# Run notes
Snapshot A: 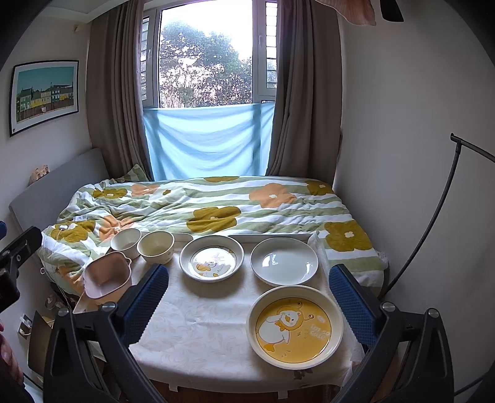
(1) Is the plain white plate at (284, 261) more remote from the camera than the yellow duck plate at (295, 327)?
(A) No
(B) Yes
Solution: B
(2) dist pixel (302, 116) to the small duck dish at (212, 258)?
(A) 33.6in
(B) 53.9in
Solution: B
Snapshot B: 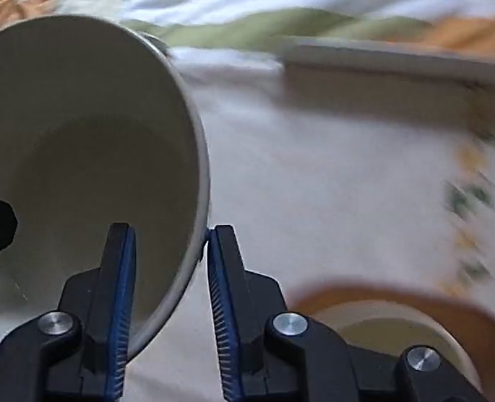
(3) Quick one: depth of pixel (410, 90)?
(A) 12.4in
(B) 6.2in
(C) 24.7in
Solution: A
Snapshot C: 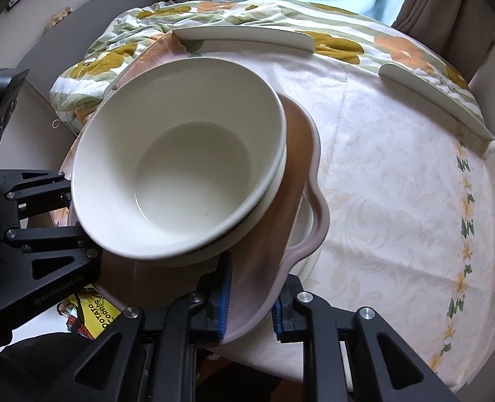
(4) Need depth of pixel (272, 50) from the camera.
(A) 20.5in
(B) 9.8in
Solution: B
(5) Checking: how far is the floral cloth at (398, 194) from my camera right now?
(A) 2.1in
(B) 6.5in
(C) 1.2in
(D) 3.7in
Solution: B
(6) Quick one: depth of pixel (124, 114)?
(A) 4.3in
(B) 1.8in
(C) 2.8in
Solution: A
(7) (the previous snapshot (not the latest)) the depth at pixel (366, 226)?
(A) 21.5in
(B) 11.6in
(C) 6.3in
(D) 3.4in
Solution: B
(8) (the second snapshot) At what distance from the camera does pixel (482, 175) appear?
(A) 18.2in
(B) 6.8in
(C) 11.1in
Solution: C
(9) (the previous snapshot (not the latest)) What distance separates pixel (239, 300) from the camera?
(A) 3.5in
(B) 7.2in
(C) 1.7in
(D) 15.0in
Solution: A
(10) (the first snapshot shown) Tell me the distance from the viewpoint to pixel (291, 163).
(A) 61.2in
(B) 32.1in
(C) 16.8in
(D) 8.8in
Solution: A
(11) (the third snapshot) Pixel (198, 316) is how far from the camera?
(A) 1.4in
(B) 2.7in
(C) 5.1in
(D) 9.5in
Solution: B
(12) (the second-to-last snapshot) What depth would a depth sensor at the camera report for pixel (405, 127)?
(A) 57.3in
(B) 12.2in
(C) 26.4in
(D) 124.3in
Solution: B
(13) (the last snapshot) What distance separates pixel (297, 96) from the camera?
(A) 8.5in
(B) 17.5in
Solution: A
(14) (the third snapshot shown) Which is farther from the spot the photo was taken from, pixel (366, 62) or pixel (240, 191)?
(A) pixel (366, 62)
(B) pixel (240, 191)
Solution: A
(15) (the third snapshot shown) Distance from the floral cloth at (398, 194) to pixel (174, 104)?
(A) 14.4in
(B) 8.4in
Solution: B
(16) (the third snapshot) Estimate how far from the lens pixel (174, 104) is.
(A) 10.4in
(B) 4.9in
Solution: B
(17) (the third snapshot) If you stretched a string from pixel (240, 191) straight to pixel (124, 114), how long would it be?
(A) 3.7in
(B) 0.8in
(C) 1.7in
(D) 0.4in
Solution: A
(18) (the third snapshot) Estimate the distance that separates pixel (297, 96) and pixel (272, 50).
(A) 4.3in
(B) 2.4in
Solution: A
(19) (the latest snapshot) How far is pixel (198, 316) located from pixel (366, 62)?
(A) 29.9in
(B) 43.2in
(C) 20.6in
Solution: A
